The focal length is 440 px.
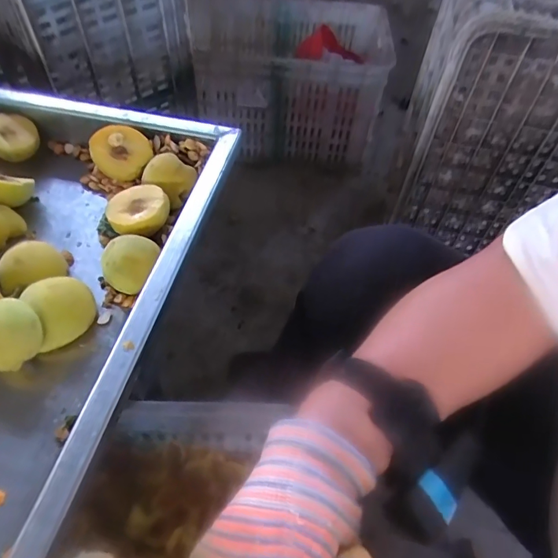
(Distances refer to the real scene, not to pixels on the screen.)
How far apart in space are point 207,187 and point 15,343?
0.757 feet

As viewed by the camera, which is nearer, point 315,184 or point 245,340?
point 245,340

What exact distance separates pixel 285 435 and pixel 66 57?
2.349 ft

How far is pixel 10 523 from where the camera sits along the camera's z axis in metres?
0.289

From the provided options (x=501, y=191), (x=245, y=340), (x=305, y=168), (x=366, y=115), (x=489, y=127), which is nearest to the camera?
(x=489, y=127)

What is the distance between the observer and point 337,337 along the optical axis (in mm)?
465

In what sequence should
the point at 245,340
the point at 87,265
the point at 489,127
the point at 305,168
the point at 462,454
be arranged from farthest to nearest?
the point at 305,168 → the point at 245,340 → the point at 489,127 → the point at 87,265 → the point at 462,454

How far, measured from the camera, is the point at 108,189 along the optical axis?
0.496 m

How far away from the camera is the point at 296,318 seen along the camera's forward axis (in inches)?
18.47

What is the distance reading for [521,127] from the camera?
0.609 m

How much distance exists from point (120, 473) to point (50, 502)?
267 millimetres

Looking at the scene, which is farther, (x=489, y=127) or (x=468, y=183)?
(x=468, y=183)

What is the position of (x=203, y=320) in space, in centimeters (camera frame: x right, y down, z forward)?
(-15.0, 8.2, 86.4)

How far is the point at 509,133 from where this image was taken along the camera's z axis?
61.9 centimetres

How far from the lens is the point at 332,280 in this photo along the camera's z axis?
43.4 centimetres

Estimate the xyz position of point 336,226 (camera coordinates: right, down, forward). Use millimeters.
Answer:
(132, -119, 1022)

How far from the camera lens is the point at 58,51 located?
685mm

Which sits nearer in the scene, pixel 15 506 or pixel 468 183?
pixel 15 506

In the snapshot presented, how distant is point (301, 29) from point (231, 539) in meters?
1.235

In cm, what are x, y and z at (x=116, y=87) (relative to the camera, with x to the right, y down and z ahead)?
(-28.5, -33.4, 77.4)

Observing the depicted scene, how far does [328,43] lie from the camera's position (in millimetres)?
1030

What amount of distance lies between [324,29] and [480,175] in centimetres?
58.9

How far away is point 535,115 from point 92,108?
0.560 metres
